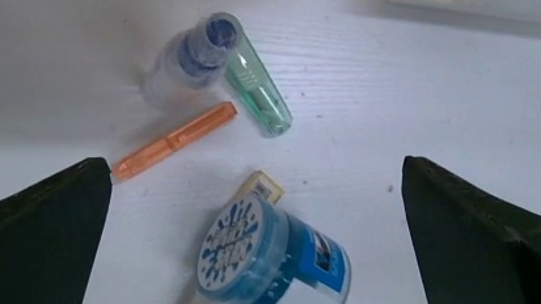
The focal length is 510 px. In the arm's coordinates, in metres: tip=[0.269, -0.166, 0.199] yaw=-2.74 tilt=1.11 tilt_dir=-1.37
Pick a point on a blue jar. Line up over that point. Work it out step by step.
Blue jar: pixel (275, 266)
Spot straight below the gripper: (154, 188)
Offset right in the picture ~ 0.054 m
Offset up in the picture ~ -0.044 m
Picture right, in the arm's axes = (cos(yaw), sin(yaw)) = (cos(-2.74), sin(-2.74)) = (-0.920, -0.391)
Picture up, in the arm's axes = (-sin(yaw), cos(yaw)) = (0.391, -0.920)
Move = offset right * picture right + offset up * picture up = 0.054 * (-0.920, -0.391) + (-0.044) * (0.391, -0.920) = (-0.067, 0.019) m
Goal = tip + move = (0.269, -0.166) + (-0.067, 0.019) = (0.202, -0.147) m
Distance to move = sqrt((-0.067)**2 + 0.019**2) = 0.070 m
Lined up before moving (within 0.02 m)? 0.070 >= 0.02, so no
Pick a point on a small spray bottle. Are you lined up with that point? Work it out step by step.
Small spray bottle: pixel (193, 59)
Spot straight below the gripper: (154, 188)
Offset right in the picture ~ 0.001 m
Offset up in the picture ~ 0.055 m
Picture right, in the arm's axes = (cos(yaw), sin(yaw)) = (cos(-2.74), sin(-2.74)) = (-0.920, -0.391)
Picture up, in the arm's axes = (-sin(yaw), cos(yaw)) = (0.391, -0.920)
Move = offset right * picture right + offset up * picture up = 0.001 * (-0.920, -0.391) + 0.055 * (0.391, -0.920) = (0.021, -0.051) m
Goal = tip + move = (0.269, -0.166) + (0.021, -0.051) = (0.290, -0.217) m
Distance to move = sqrt(0.021**2 + (-0.051)**2) = 0.055 m
Lined up (within 0.02 m)? 0.055 >= 0.02, so no
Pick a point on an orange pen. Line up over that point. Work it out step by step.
Orange pen: pixel (174, 142)
Spot straight below the gripper: (154, 188)
Offset right in the picture ~ 0.008 m
Offset up in the picture ~ 0.027 m
Picture right, in the arm's axes = (cos(yaw), sin(yaw)) = (cos(-2.74), sin(-2.74)) = (-0.920, -0.391)
Picture up, in the arm's axes = (-sin(yaw), cos(yaw)) = (0.391, -0.920)
Move = offset right * picture right + offset up * picture up = 0.008 * (-0.920, -0.391) + 0.027 * (0.391, -0.920) = (0.003, -0.028) m
Goal = tip + move = (0.269, -0.166) + (0.003, -0.028) = (0.272, -0.194) m
Distance to move = sqrt(0.003**2 + (-0.028)**2) = 0.028 m
Lined up before moving (within 0.02 m)? 0.028 >= 0.02, so no
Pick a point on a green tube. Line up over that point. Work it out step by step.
Green tube: pixel (258, 96)
Spot straight below the gripper: (154, 188)
Offset right in the picture ~ 0.066 m
Offset up in the picture ~ 0.061 m
Picture right, in the arm's axes = (cos(yaw), sin(yaw)) = (cos(-2.74), sin(-2.74)) = (-0.920, -0.391)
Picture up, in the arm's axes = (-sin(yaw), cos(yaw)) = (0.391, -0.920)
Move = offset right * picture right + offset up * picture up = 0.066 * (-0.920, -0.391) + 0.061 * (0.391, -0.920) = (-0.037, -0.082) m
Goal = tip + move = (0.269, -0.166) + (-0.037, -0.082) = (0.232, -0.248) m
Distance to move = sqrt((-0.037)**2 + (-0.082)**2) = 0.090 m
Lined up before moving (within 0.02 m)? 0.090 >= 0.02, so no
